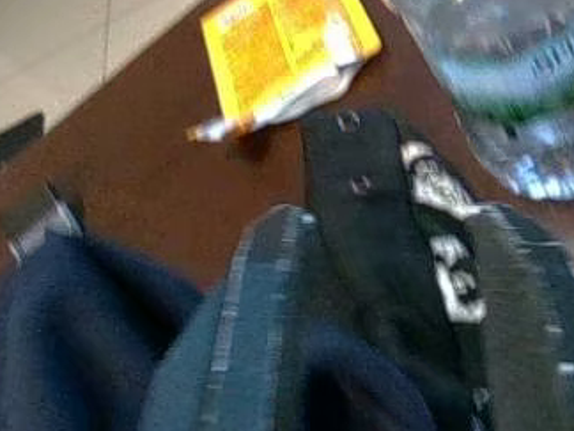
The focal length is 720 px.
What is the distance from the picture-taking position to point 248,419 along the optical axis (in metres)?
0.069

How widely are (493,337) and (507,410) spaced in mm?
11

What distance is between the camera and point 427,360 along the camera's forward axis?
256 mm

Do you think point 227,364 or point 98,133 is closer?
point 227,364

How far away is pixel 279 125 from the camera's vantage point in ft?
1.383

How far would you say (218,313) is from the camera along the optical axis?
0.264ft

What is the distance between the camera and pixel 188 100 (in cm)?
48.1

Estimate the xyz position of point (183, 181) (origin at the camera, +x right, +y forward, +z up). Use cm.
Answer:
(-6.2, 44.6, 2.1)

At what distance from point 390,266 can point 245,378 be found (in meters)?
0.220

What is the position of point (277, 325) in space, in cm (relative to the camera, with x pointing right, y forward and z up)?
(-0.1, 7.8, -1.1)

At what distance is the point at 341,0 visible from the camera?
0.441 m

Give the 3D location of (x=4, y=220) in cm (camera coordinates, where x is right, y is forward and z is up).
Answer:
(-20.0, 53.5, -0.2)

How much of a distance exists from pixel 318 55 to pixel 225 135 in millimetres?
74

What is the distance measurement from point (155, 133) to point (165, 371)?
0.419 m

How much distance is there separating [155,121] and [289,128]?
0.382ft

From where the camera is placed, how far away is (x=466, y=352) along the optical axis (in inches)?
10.16

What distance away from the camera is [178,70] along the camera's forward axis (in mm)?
502

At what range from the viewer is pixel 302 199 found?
389mm

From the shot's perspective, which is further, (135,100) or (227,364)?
(135,100)

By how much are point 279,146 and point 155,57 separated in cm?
16.2
